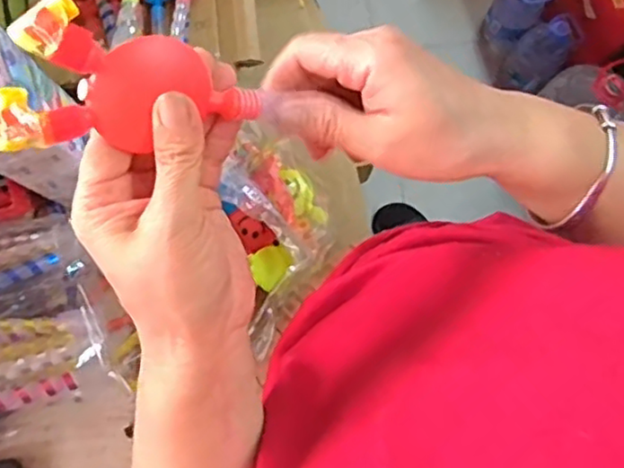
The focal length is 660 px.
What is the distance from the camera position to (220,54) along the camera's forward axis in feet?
2.394

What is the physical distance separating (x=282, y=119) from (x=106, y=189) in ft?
0.287

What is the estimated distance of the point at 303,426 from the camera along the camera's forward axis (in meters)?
0.335

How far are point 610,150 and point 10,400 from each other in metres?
0.464

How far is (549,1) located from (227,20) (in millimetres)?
849

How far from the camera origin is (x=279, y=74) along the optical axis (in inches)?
12.56

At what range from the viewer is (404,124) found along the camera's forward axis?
29.9cm

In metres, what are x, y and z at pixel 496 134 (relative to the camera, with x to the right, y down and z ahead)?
(0.088, -0.049, 0.310)

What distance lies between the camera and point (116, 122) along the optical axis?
0.938ft

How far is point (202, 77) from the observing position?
0.294 meters

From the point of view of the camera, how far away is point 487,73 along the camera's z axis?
145.9cm

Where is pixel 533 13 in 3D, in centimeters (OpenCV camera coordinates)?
(48.0, -48.1, 136.4)

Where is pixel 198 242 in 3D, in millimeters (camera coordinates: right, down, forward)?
(-49, 1, 286)

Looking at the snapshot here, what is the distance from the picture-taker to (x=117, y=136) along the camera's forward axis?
0.951 ft

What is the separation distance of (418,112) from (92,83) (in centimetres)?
14.5

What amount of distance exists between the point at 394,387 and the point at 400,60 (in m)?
0.149

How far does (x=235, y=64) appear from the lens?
0.722 m
